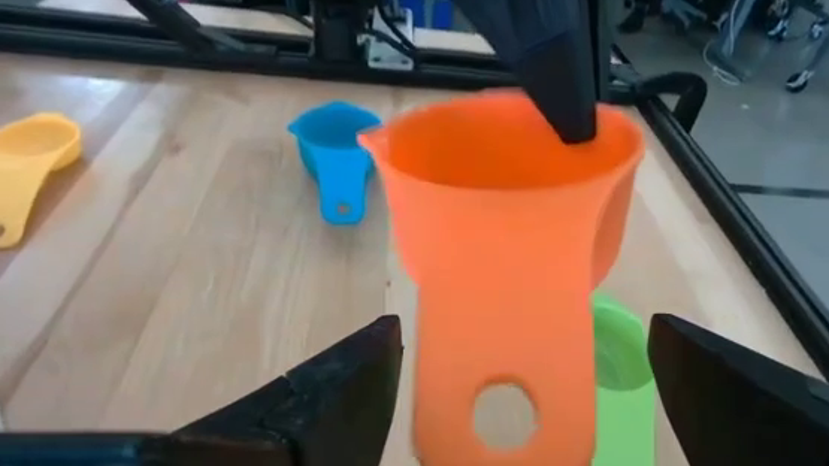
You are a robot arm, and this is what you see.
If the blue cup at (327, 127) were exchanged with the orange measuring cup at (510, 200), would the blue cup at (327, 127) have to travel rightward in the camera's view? yes
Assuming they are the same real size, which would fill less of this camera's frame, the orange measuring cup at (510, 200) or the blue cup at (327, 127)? the blue cup
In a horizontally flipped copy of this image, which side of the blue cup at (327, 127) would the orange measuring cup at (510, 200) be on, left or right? left
